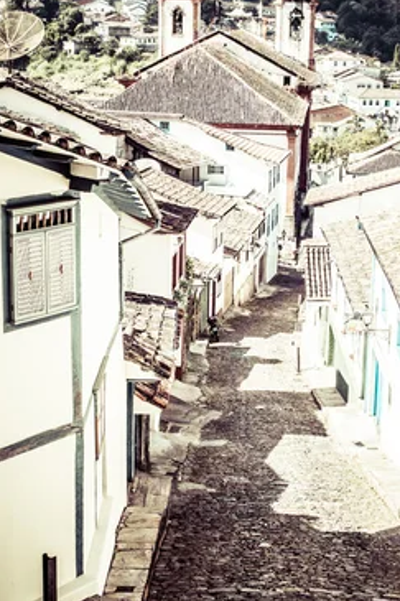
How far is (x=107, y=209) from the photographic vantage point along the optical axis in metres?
12.7

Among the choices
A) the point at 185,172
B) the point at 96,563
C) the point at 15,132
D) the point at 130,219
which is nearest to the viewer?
the point at 15,132

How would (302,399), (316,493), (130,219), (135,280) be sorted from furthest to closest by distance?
1. (302,399)
2. (135,280)
3. (316,493)
4. (130,219)

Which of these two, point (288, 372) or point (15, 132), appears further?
point (288, 372)

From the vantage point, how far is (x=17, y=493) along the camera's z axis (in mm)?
10226

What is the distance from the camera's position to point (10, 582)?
10.2 meters

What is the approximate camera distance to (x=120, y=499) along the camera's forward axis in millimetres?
14668

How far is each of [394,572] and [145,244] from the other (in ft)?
33.9

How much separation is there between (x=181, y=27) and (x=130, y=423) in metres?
48.0

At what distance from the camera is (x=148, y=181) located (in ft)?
86.1

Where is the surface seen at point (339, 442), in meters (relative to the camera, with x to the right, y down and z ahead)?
(2.99, 3.02, 21.68)

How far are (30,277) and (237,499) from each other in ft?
25.8

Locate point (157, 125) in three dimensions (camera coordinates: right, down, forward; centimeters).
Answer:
(-172, -700, 4043)

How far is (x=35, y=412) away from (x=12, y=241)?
183 cm

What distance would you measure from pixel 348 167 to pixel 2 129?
4389 centimetres

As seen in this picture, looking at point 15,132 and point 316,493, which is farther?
point 316,493

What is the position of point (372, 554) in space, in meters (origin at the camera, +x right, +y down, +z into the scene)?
(2.33, 3.42, 13.73)

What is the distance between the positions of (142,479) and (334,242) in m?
12.4

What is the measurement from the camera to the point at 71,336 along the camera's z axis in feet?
35.4

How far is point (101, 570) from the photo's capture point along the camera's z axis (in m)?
11.7

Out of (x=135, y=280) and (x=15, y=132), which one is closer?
(x=15, y=132)

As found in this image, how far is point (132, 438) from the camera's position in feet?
52.6

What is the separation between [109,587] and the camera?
1193cm
